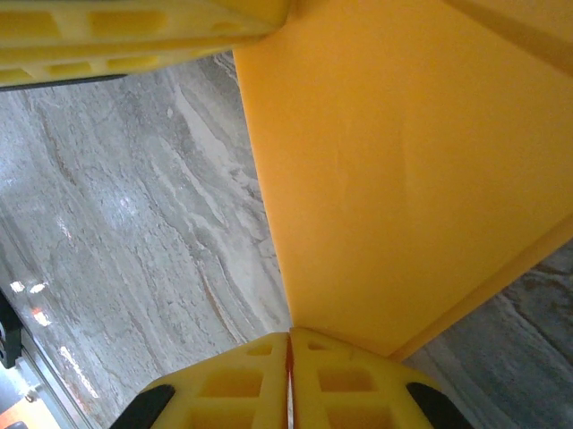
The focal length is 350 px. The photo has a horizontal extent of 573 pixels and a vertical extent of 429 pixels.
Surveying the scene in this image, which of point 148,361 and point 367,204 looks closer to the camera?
point 367,204

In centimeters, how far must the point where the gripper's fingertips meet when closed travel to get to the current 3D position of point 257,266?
2.3

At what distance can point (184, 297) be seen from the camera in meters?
0.12

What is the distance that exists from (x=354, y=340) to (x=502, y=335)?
0.100 ft

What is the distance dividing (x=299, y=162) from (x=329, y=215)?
0.01 metres

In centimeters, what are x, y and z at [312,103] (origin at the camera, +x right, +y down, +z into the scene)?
(0.5, -2.2, 7.0)

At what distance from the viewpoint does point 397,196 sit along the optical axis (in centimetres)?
6.6

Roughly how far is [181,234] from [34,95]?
0.10 metres

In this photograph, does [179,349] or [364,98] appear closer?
[364,98]

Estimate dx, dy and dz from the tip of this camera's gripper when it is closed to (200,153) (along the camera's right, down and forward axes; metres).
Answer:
(-0.025, -0.052, 0.002)

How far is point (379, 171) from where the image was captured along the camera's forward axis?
0.07 metres

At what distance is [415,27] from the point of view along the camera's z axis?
5.6cm

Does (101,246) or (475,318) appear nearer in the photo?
(475,318)

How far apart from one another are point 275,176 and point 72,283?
0.490 feet

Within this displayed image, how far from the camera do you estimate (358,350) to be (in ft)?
0.25

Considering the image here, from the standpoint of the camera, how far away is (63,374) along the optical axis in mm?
233

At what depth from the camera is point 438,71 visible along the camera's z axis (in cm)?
5.6

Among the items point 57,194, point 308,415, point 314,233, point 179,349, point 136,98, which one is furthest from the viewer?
point 57,194

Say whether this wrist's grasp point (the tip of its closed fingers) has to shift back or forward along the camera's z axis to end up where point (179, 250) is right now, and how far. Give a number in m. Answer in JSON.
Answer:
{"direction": "forward", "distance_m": 0.021}

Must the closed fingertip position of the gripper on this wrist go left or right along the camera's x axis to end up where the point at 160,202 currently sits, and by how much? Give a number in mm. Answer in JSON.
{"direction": "left", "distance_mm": 42}

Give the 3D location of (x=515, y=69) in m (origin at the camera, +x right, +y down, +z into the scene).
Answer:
(0.033, -0.021, 0.050)

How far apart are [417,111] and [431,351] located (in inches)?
1.91

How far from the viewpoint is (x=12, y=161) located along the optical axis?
17.7cm

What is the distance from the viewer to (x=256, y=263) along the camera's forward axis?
0.311 feet

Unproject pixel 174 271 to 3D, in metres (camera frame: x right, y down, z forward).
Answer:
(-0.039, 0.019, 0.119)

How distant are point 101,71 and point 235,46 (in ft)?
0.09

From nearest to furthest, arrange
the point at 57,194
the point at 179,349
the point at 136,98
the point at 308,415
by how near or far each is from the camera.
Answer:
1. the point at 308,415
2. the point at 136,98
3. the point at 179,349
4. the point at 57,194
